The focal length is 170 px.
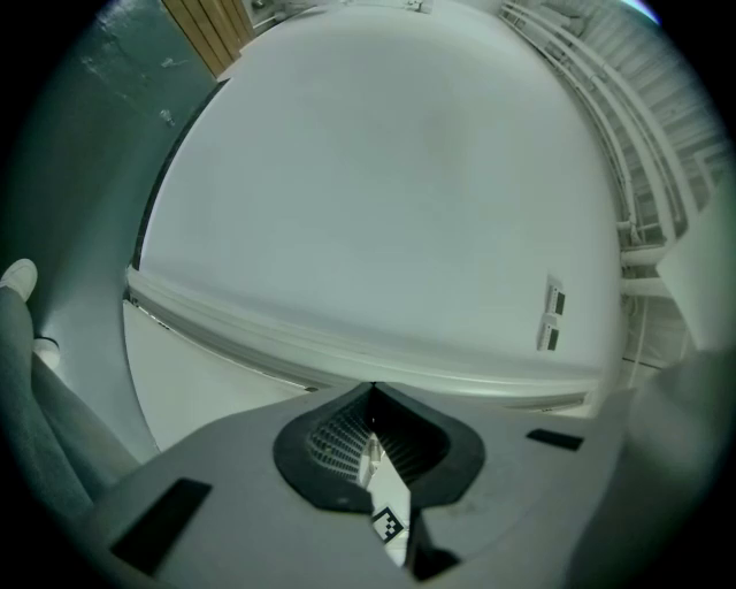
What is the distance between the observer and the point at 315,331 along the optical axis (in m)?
0.352

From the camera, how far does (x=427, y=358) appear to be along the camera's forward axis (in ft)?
1.189

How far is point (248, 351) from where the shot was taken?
32.9cm

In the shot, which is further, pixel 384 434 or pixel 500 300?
pixel 500 300

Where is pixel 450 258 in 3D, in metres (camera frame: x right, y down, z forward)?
(0.183, -0.085, 0.359)

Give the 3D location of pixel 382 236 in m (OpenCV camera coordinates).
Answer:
(0.030, -0.125, 0.347)

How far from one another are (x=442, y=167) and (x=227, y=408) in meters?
0.786

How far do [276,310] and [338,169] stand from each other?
33.5cm

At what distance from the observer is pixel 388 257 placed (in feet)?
1.159

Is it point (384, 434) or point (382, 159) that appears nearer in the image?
point (384, 434)

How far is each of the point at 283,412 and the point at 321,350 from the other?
29.4 centimetres

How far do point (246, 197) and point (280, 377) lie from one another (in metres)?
0.417

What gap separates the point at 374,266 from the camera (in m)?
0.355

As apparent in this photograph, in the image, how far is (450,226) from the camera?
34.9cm

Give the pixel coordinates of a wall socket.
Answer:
(552, 336)

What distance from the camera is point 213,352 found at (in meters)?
0.323

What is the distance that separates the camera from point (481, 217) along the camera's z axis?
35.2 centimetres
